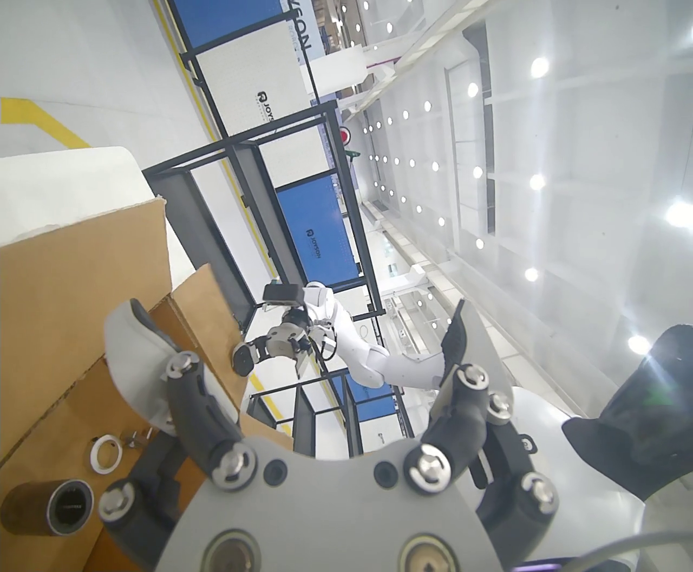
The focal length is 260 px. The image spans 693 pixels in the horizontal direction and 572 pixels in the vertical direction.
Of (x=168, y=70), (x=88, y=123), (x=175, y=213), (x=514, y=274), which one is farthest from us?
(x=514, y=274)

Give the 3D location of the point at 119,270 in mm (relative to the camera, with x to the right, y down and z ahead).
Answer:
(-190, -18, 225)

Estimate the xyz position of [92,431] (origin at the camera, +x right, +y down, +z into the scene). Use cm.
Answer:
(-31.9, 18.9, 32.2)

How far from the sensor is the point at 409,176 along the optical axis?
615.0 cm

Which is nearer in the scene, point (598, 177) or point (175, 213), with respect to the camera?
point (175, 213)

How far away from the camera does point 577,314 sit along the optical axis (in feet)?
11.753

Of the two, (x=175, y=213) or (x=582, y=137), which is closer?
(x=175, y=213)

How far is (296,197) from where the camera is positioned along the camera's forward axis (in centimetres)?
284.6

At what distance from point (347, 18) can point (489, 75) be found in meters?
2.687

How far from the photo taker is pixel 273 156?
2.661 meters

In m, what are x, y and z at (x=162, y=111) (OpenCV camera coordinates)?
(-1.231, -1.304, 1.804)

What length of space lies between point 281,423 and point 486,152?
16.381 feet

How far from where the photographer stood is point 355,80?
377.2 cm

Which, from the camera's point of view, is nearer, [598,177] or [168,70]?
[168,70]

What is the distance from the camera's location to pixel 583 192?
2.994 metres

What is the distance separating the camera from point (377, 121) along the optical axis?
5853mm

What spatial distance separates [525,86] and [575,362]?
3.936 m

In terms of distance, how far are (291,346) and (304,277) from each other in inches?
35.98

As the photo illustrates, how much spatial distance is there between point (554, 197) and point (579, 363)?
244.2 cm

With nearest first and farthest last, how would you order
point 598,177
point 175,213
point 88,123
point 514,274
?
point 175,213 → point 88,123 → point 598,177 → point 514,274

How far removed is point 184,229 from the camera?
1045 millimetres

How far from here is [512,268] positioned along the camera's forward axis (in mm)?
4507

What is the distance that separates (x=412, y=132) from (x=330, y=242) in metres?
4.115
